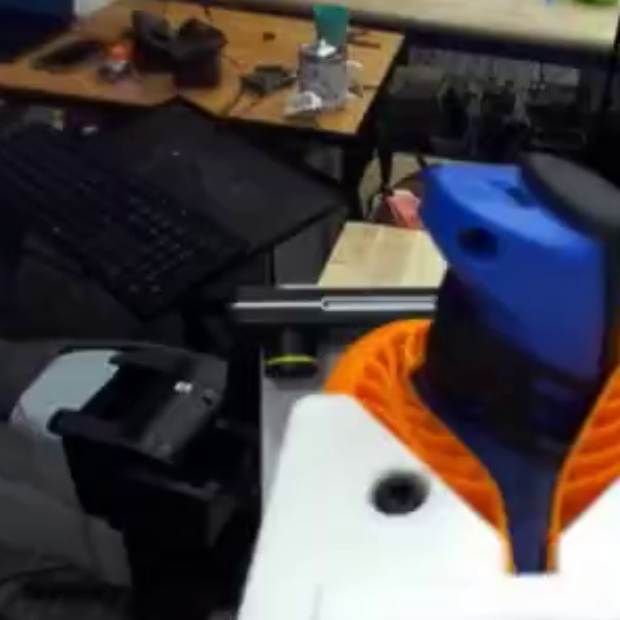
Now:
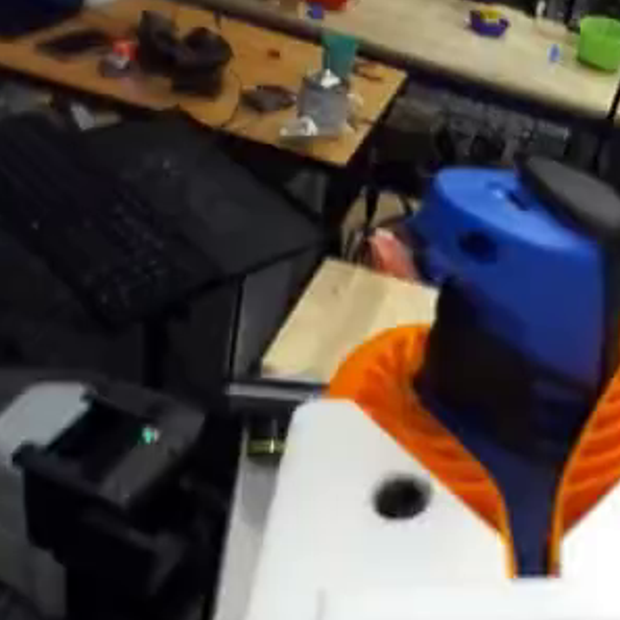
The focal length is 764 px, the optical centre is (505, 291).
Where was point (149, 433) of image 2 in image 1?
[181, 386]
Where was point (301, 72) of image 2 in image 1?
[297, 47]
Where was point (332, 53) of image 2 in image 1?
[325, 25]
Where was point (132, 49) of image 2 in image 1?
[127, 51]
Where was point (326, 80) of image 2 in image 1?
[322, 50]
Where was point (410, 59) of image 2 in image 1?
[404, 20]
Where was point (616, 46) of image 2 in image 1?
out of view
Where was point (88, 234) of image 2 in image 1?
[109, 230]
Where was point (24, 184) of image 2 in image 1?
[39, 191]
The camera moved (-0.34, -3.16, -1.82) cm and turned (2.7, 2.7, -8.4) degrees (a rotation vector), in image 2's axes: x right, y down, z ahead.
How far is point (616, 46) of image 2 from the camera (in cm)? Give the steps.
In image 1: out of view, so can't triangulate
Depth by eye ≈ 252.1 cm
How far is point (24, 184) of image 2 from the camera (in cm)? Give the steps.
In image 1: (39, 191)
Lens distortion: small
Corrected for the turn = (39, 191) rotated by (-2.7, -2.7, 8.4) degrees = (10, 154)
Shift in y = 154 - 184 = -30 px
Pixels from centre = 154 - 291 = -137 px
Depth = (focal length · move down - pixels from centre · move ahead) / shift = (764 · (-3.16) - (-137) · (-1.82)) / (-30) = (-2414.24 - 249.34) / (-30) = -2663.58 / (-30) = 88.8 cm
